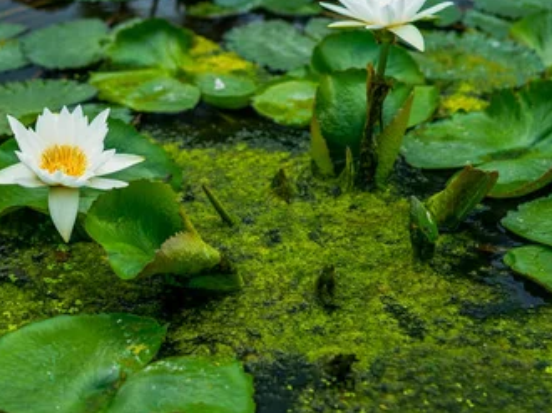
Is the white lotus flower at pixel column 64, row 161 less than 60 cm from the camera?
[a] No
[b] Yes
[a] No
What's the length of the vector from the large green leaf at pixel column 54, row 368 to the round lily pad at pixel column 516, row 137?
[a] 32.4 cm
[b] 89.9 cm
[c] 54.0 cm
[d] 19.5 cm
[c] 54.0 cm
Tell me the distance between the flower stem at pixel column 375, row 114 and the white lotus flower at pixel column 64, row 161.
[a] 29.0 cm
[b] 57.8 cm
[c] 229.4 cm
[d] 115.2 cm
[a] 29.0 cm
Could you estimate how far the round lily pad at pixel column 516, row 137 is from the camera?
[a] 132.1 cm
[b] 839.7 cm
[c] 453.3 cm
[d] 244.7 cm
[a] 132.1 cm
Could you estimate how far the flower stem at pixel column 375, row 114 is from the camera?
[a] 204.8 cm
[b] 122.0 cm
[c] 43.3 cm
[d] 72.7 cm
[b] 122.0 cm
